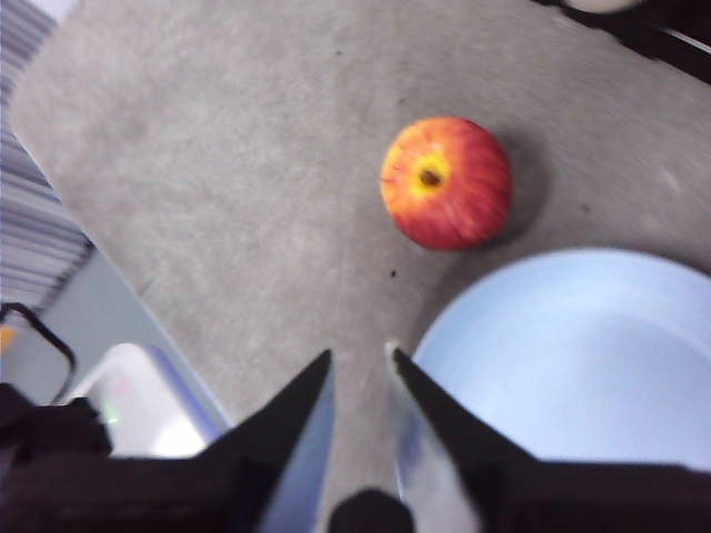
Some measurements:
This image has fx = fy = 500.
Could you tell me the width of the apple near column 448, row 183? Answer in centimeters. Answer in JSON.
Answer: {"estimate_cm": 7.1}
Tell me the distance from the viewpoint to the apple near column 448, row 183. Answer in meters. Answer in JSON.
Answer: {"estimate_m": 0.259}
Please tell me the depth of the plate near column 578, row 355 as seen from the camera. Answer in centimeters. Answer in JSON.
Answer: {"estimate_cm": 27.2}
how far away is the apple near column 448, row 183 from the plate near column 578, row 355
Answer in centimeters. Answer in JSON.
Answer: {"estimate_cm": 11.7}
